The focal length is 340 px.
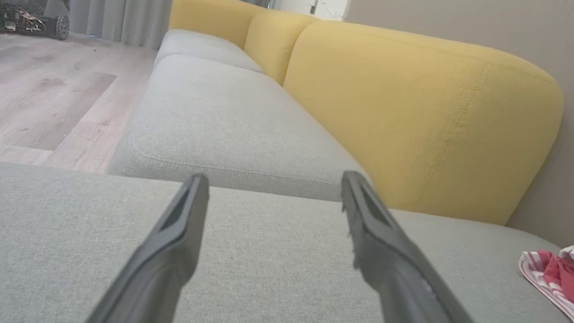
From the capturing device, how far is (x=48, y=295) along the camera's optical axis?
0.810ft

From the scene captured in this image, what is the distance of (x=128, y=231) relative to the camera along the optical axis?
1.107 feet

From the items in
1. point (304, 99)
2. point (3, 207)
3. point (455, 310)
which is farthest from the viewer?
point (304, 99)

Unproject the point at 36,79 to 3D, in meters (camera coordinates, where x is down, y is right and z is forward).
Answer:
(-0.434, -1.332, 1.704)

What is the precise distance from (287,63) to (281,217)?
1416mm

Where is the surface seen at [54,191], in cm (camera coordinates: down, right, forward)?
(3.5, -26.5, 37.2)

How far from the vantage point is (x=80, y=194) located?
37.9 centimetres

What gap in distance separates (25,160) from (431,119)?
1.19 metres

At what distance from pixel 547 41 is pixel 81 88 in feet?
6.61

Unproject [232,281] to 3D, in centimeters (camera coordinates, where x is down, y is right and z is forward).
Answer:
(11.1, -5.0, 31.2)

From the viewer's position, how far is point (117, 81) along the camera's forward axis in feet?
6.89

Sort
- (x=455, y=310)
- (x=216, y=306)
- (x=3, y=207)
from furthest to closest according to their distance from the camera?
(x=3, y=207)
(x=216, y=306)
(x=455, y=310)

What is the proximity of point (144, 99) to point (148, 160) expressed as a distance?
334 millimetres

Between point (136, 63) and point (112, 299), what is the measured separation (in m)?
2.99

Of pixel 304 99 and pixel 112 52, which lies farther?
pixel 112 52

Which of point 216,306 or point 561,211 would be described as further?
point 561,211

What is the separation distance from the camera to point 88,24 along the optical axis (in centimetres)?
317.8

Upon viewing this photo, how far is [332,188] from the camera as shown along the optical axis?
714mm

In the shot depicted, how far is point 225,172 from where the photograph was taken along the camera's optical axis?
63.3cm

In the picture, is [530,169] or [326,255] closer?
[326,255]

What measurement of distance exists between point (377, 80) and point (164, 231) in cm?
90.8

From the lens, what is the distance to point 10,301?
0.768 feet

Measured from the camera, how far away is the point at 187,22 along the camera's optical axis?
270.1 cm
